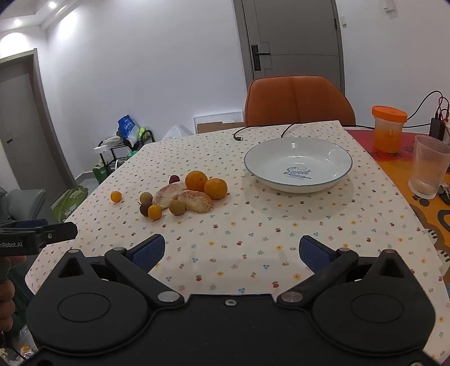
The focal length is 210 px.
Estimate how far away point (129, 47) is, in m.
1.551
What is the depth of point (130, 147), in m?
1.937
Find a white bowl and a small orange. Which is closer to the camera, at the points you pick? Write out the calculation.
White bowl: at (289, 164), depth ≈ 42.8 cm
Small orange: at (216, 188), depth ≈ 35.2 cm
Comparison: 35.2 < 42.8
Answer: small orange
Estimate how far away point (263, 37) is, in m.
1.428
